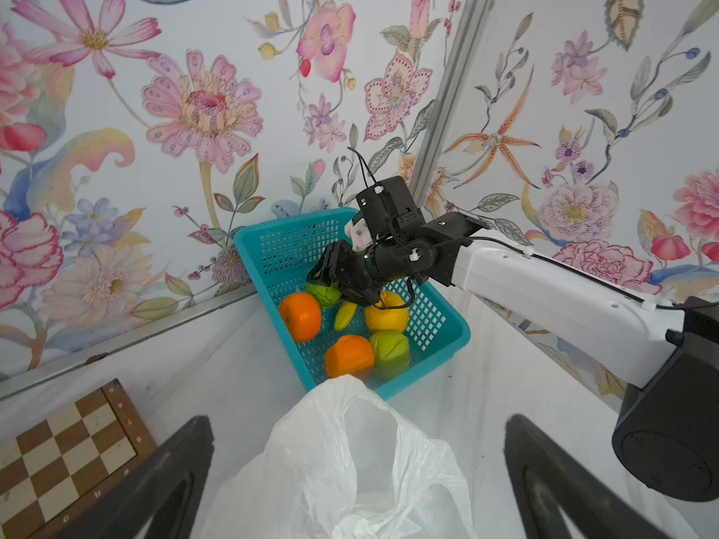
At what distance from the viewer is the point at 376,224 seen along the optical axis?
40.0cm

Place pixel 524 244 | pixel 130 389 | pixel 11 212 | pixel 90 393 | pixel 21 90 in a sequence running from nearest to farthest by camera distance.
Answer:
pixel 21 90
pixel 11 212
pixel 90 393
pixel 130 389
pixel 524 244

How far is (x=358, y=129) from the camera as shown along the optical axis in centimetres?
57.7

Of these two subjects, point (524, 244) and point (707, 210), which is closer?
point (707, 210)

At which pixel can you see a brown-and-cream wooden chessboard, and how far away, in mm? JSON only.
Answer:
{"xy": [39, 462], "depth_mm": 321}

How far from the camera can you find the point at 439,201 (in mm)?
766

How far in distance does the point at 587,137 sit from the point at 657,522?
0.542 m

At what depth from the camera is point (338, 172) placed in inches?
24.22

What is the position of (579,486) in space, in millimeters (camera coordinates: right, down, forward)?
(48, 44, 67)

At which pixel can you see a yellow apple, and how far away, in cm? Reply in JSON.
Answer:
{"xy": [386, 313], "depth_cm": 50.1}

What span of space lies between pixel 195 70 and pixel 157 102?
58 mm

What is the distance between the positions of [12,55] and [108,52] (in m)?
0.073

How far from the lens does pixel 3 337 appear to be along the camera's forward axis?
388 millimetres

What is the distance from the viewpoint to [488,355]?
0.572 meters

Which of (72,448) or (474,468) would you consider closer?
(72,448)

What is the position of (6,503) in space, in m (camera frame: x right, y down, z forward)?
(-0.342, 0.211, 0.297)

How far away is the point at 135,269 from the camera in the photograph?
0.454 metres

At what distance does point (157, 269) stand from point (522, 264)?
1.676ft

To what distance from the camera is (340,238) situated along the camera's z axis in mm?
652
